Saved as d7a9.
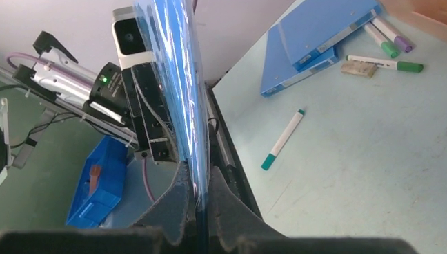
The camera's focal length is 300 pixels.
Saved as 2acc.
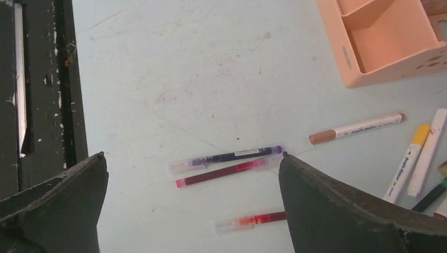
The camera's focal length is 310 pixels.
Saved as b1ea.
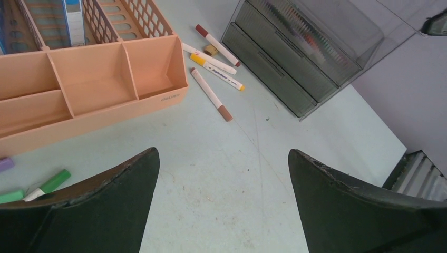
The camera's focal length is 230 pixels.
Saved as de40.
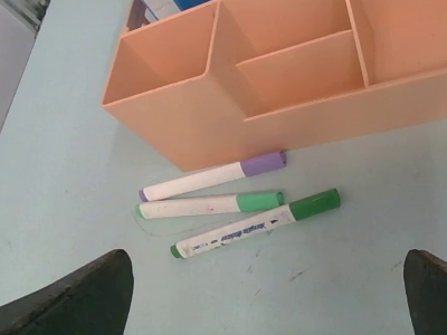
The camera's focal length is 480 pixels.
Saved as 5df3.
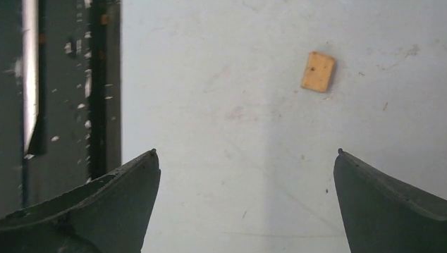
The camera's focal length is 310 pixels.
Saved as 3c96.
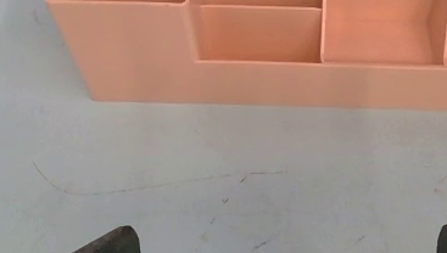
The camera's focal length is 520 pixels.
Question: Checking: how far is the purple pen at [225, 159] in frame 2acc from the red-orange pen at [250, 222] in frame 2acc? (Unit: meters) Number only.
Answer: 0.079

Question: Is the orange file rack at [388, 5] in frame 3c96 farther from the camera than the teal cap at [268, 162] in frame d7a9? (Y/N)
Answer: N.

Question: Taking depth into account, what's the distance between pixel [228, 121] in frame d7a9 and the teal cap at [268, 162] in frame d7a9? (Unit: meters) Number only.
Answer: 0.193

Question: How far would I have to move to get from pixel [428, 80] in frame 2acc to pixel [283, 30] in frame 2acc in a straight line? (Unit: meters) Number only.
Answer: 0.202

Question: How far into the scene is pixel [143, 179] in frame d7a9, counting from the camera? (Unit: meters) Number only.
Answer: 0.868

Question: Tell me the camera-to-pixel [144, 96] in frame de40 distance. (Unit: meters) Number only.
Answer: 0.307

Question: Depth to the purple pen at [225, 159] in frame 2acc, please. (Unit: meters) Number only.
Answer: 0.379

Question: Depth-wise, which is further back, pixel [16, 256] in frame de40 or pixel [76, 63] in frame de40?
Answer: pixel [76, 63] in frame de40

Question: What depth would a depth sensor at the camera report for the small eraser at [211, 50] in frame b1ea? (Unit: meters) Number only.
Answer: 0.467

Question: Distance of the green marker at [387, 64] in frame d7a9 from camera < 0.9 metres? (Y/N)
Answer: Y.

